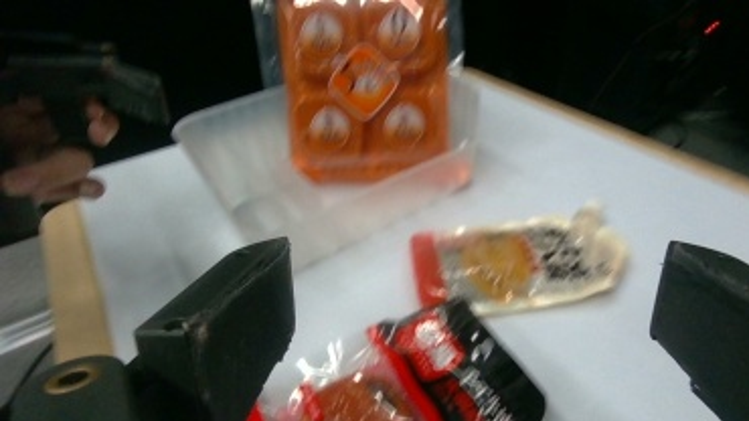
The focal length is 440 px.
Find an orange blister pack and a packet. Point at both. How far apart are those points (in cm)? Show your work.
Orange blister pack: pixel (361, 45), depth ≈ 38.1 cm
Packet: pixel (535, 264), depth ≈ 32.1 cm
Difference in the image plane ≈ 23.1 cm
Depth difference = 38.1 − 32.1 = 6.0 cm
Distance = √(difference in the image plane² + depth difference²) = √(23.1² + 6.0²) = 23.9 cm
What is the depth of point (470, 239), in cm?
34.7
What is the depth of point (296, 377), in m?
0.28
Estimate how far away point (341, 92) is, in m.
0.39
